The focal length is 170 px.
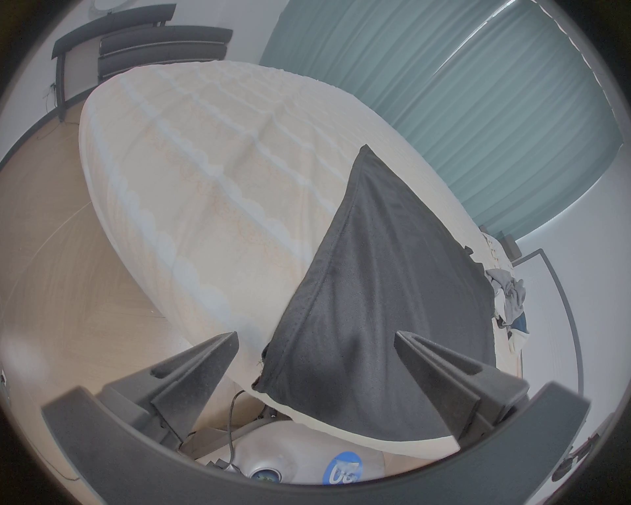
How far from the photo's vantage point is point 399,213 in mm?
269

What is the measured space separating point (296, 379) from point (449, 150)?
1.712 metres

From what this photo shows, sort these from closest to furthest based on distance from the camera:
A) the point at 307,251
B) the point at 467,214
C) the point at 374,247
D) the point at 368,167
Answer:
the point at 307,251 < the point at 374,247 < the point at 368,167 < the point at 467,214

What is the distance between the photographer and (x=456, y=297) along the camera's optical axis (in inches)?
10.16

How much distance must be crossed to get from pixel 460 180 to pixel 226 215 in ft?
5.745

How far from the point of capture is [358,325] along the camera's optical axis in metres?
0.135

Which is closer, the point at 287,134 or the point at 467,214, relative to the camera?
the point at 287,134

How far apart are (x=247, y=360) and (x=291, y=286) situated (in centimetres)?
6.3

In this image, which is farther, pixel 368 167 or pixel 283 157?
pixel 368 167

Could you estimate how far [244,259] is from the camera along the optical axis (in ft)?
0.400

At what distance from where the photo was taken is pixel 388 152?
464 millimetres

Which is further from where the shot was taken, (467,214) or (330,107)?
(467,214)

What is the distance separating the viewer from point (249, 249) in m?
0.127

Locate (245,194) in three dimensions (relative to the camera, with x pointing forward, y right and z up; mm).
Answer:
(146, -63, 53)

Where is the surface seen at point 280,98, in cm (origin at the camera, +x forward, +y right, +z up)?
(29.6, -7.4, 34.5)

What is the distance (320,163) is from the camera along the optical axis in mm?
230

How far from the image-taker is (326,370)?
0.111m

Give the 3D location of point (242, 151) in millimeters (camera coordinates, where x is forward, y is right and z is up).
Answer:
(165, -81, 113)

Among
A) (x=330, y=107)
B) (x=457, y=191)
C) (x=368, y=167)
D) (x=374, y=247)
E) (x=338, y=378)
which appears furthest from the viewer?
(x=457, y=191)

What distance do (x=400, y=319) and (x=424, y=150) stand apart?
1.596m

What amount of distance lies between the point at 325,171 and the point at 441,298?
0.862 feet

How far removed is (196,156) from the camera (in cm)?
13.5

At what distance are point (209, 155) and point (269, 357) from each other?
0.191 m
